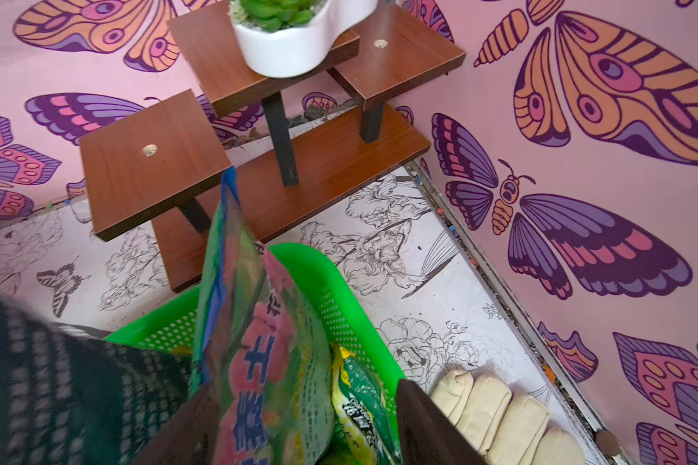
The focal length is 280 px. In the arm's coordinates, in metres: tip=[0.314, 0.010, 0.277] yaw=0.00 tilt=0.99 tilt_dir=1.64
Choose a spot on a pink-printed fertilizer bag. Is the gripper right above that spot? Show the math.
Pink-printed fertilizer bag: at (262, 361)
Spot straight below the gripper: (329, 406)
Offset right in the picture: about -0.037 m
Offset up in the picture: about 0.021 m
Picture right, in the arm's axes = (cos(yaw), sin(yaw)) = (cos(0.00), sin(0.00)) = (1.000, 0.000)
Picture up, in the arm's axes = (-sin(yaw), cos(yaw)) = (0.000, 1.000)
Move = offset right * picture right + offset up * picture up = -0.037 * (1.000, 0.000) + 0.021 * (0.000, 1.000) = (-0.037, 0.021) m
Target = tip + move = (0.314, 0.010) + (-0.037, 0.021) = (0.277, 0.031) m
Length of the move = sqrt((-0.037)^2 + 0.021^2) = 0.043 m
Lined up (within 0.02 m)? 0.043 >= 0.02, so no
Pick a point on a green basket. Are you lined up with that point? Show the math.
Green basket: at (305, 256)
Spot straight below the gripper: (329, 406)
Offset right in the picture: about -0.024 m
Offset up in the picture: about 0.139 m
Picture right, in the arm's axes = (cos(yaw), sin(yaw)) = (cos(0.00), sin(0.00)) = (1.000, 0.000)
Picture up, in the arm's axes = (-sin(yaw), cos(yaw)) = (0.000, 1.000)
Move = offset right * picture right + offset up * picture up = -0.024 * (1.000, 0.000) + 0.139 * (0.000, 1.000) = (-0.024, 0.139) m
Target = tip + move = (0.314, 0.010) + (-0.024, 0.139) = (0.290, 0.149) m
Length of the move = sqrt((-0.024)^2 + 0.139^2) = 0.141 m
Lined up (within 0.02 m)? 0.141 >= 0.02, so no
